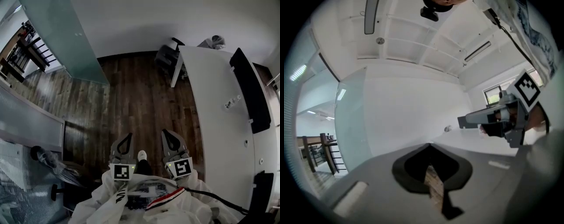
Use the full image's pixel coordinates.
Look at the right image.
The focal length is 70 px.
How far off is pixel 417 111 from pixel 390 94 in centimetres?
76.7

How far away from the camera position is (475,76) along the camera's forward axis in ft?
8.22

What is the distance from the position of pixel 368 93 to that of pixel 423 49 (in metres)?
2.06

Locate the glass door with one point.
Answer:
[351, 122]

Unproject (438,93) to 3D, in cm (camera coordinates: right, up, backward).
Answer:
(39.5, 55.4, -212.0)

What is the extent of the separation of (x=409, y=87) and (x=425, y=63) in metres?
1.51

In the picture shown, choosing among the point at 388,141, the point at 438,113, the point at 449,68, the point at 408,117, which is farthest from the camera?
the point at 449,68

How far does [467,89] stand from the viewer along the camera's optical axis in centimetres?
300.0

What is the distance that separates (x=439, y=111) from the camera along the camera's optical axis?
6.499 feet

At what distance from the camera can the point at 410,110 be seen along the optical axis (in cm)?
156.3

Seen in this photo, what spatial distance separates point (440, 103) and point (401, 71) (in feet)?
5.41

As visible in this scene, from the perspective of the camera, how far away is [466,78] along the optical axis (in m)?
2.96

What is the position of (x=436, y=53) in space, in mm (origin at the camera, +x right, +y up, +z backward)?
(357, 2095, -1957)

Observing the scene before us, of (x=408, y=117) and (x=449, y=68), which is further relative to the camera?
(x=449, y=68)

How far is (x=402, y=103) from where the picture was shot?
1.51 m

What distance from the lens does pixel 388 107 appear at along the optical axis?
134.2 centimetres

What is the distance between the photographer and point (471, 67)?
253.6 cm

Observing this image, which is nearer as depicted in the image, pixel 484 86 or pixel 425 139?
pixel 425 139
